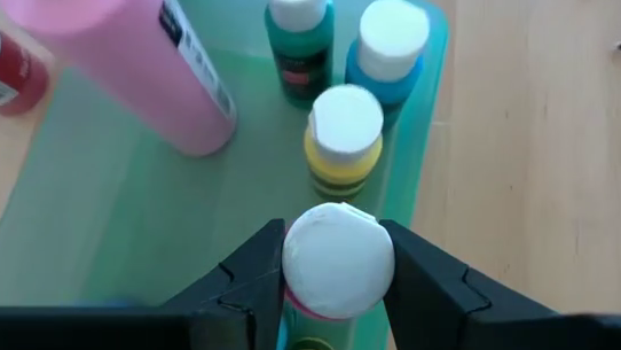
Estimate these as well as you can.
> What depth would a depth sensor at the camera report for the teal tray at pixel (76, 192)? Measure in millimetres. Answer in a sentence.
The image puts the teal tray at pixel (76, 192) at a depth of 237 millimeters.
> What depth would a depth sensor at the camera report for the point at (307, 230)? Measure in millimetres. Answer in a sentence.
The image puts the point at (307, 230) at a depth of 88 millimeters.
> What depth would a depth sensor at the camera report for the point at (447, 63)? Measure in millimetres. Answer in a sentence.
The image puts the point at (447, 63) at a depth of 250 millimeters.
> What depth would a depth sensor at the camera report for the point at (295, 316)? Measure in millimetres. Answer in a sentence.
The image puts the point at (295, 316) at a depth of 212 millimeters.
